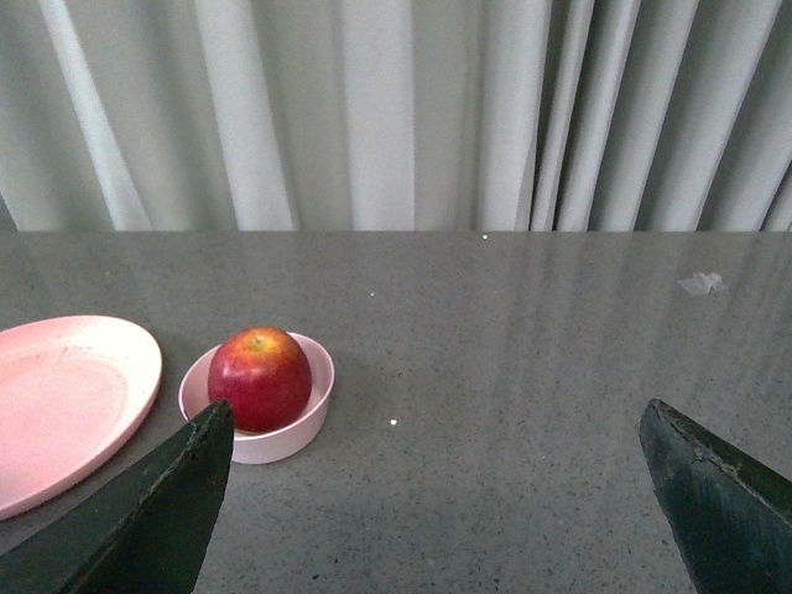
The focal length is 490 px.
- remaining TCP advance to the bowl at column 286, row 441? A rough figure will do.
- 19 centimetres
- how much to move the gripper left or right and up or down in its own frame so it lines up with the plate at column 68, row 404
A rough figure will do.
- left: 29 centimetres and down: 22 centimetres
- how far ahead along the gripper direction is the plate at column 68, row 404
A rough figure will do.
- 24 centimetres
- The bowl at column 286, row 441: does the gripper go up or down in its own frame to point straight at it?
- down
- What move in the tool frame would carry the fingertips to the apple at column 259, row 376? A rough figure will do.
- left: 11 centimetres, down: 15 centimetres and forward: 20 centimetres
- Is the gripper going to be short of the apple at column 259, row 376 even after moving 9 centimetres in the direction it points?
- yep
